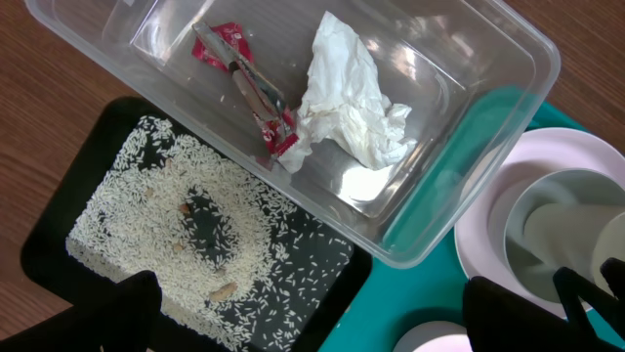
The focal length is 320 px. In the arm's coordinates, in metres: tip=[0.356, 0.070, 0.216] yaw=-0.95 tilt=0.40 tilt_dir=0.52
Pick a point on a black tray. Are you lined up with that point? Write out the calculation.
Black tray: at (53, 269)
Going straight down, the gripper lands at: (305, 216)
Offset right in the picture ≈ -0.249 m
Offset up in the picture ≈ -0.071 m
Picture right, in the arm's axes = (cos(yaw), sin(yaw)) = (cos(-0.95), sin(-0.95)) = (0.582, -0.813)
Picture up, in the arm's axes = (-sin(yaw), cos(yaw)) = (0.813, 0.582)
Move = offset right × picture right + offset up × picture up = -0.249 × (0.582, -0.813) + (-0.071) × (0.813, 0.582) = (-0.203, 0.161) m
Target = tip + move = (0.356, 0.070) + (-0.203, 0.161) = (0.153, 0.231) m
Distance to move = √((-0.203)² + 0.161²) = 0.259 m
Lined up (within 0.02 m)? 0.259 ≥ 0.02, so no
